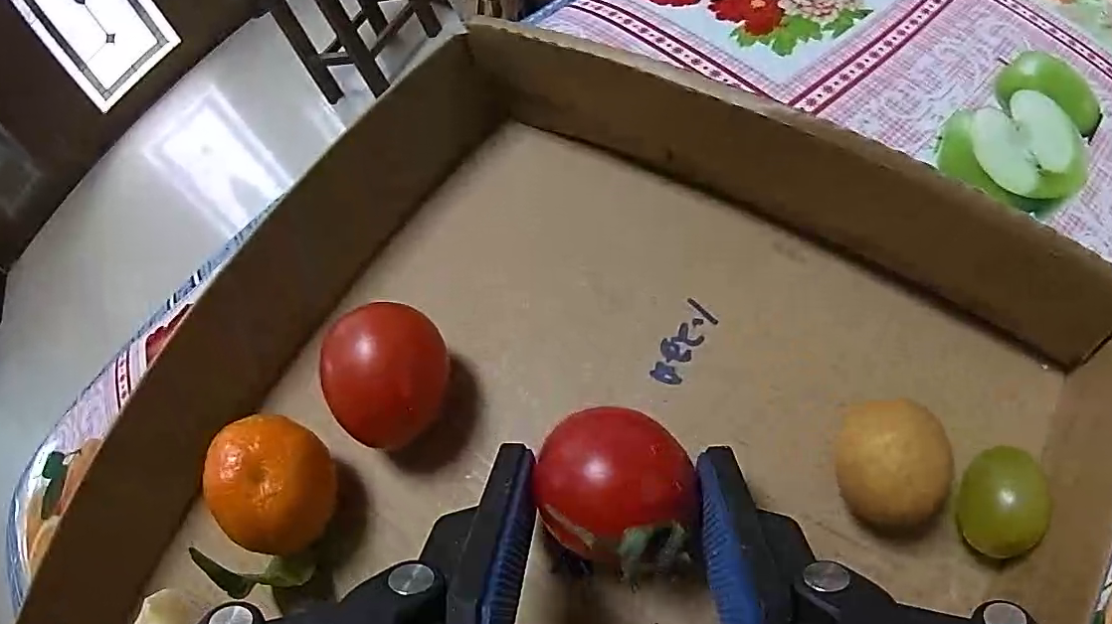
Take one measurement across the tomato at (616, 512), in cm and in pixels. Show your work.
Real size ≈ 3.1 cm
Opposite edges: (616, 406), (616, 572)
Size in pixels = 572 − 406 = 166 px
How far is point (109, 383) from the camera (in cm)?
18.6
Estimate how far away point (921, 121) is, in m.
0.173
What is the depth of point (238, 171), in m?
1.694
